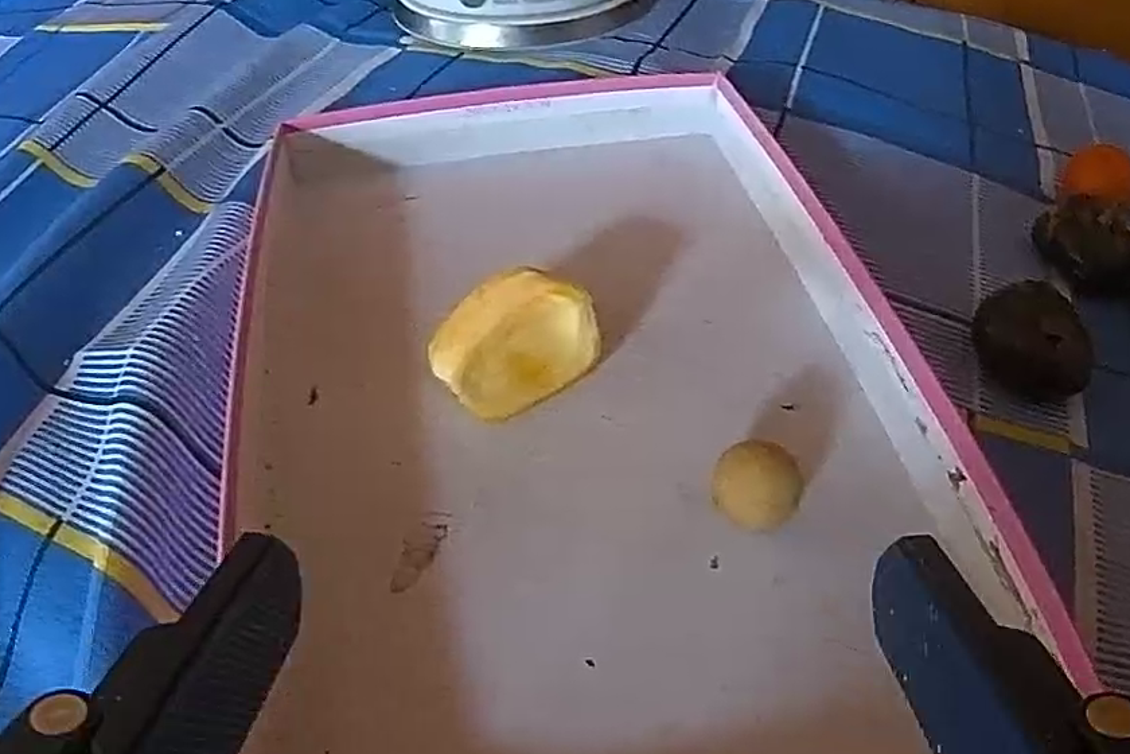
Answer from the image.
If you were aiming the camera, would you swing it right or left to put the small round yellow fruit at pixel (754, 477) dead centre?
right
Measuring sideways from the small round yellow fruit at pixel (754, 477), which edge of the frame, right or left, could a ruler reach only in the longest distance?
left
